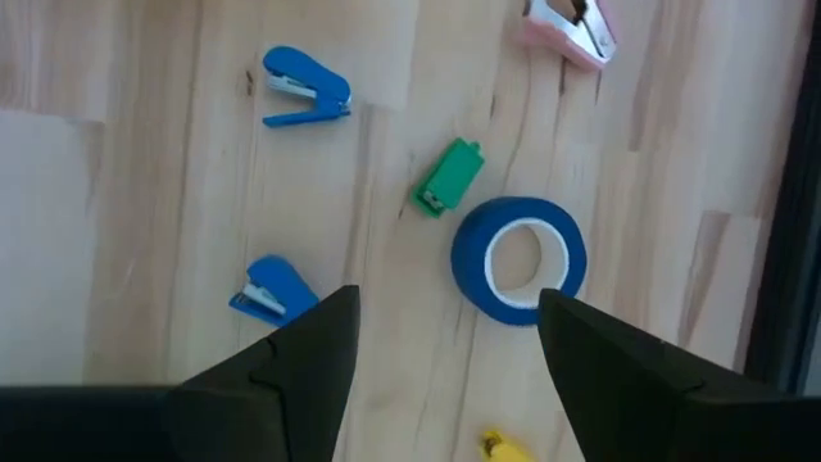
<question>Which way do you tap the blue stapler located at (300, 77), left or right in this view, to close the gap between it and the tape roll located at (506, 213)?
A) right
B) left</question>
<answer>A</answer>
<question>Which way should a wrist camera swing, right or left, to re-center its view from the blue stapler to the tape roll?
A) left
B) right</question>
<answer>B</answer>
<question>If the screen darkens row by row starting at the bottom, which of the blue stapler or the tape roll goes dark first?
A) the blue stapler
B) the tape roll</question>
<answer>B</answer>
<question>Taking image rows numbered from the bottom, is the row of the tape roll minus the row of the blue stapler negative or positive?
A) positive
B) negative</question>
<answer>B</answer>
